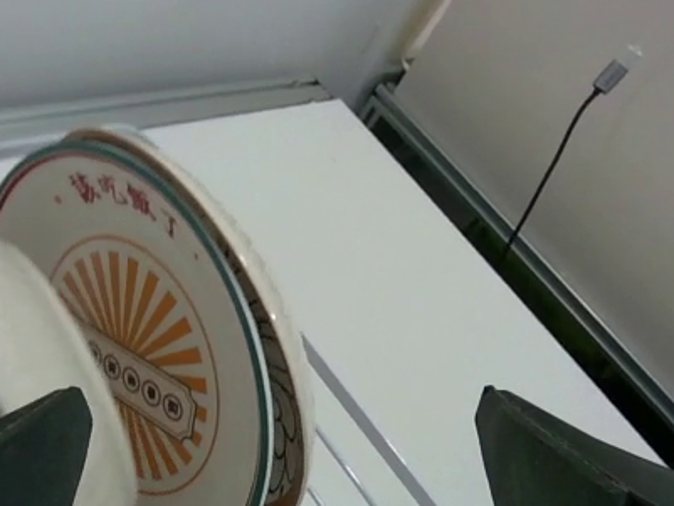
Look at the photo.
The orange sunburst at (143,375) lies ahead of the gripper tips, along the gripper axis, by 85 mm.
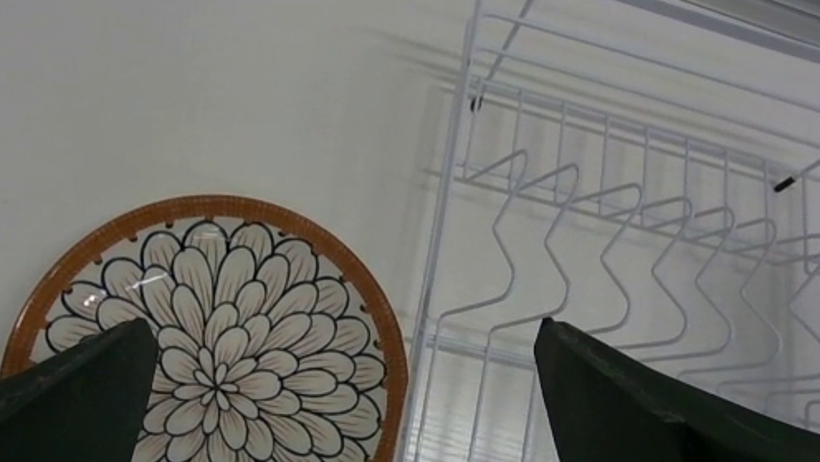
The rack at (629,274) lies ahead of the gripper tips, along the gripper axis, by 185 mm.
